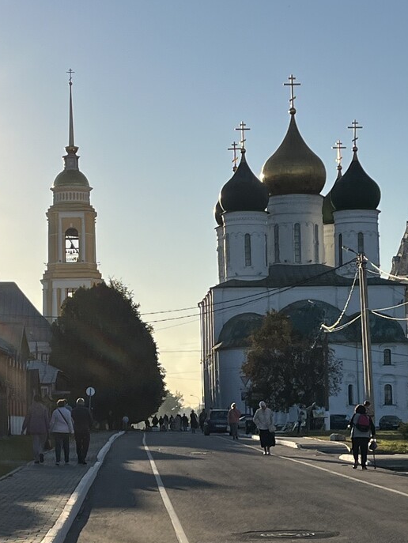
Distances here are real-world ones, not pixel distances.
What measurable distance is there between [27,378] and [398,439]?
115 feet

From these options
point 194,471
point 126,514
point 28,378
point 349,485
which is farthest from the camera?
point 28,378

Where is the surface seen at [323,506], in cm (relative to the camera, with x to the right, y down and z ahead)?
(159, 311, 1642)

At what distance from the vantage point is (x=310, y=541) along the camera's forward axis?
1253 centimetres

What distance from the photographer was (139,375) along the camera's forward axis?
3118 inches

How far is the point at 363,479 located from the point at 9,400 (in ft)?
142

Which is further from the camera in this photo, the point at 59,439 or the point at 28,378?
the point at 28,378

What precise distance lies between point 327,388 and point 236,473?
125 feet

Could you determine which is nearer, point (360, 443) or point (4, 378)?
point (360, 443)

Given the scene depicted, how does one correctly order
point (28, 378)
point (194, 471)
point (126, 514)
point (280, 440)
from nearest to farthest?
point (126, 514) < point (194, 471) < point (280, 440) < point (28, 378)

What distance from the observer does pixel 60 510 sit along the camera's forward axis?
51.9ft

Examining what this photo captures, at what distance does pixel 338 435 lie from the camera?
4787 centimetres

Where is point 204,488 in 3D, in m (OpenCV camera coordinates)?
(0.01, 3.57, 20.28)

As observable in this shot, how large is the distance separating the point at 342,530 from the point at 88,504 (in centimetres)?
545

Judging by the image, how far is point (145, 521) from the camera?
50.1ft

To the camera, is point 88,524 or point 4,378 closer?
point 88,524

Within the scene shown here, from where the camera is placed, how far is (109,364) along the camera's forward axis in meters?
79.2

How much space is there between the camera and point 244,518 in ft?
49.5

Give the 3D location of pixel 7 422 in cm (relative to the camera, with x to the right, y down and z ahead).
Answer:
(-972, 748, 6106)

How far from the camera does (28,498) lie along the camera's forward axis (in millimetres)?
17911

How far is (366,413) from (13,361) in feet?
130

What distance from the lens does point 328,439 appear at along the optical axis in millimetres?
46795

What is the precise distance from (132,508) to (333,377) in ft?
209
